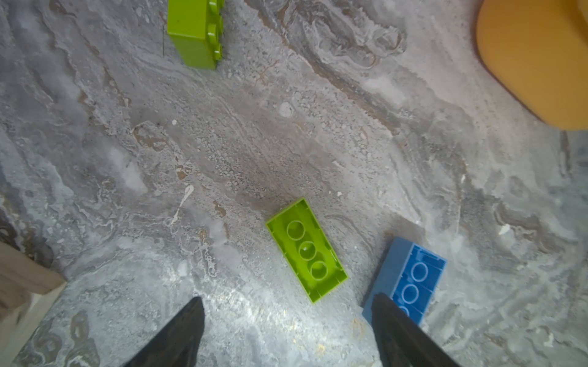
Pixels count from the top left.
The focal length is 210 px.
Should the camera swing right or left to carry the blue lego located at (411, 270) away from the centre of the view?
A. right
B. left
B. left
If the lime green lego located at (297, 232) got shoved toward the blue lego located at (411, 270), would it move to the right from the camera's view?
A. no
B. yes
B. yes
